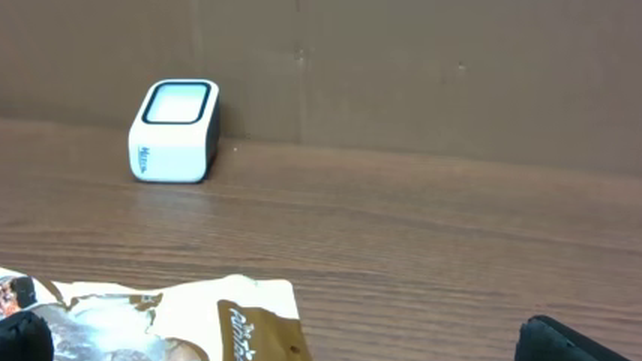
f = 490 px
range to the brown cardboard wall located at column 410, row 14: 21.9 inches.
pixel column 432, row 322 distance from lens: 14.3 inches.
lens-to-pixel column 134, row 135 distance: 20.9 inches.
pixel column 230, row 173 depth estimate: 22.6 inches.
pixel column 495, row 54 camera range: 21.9 inches.
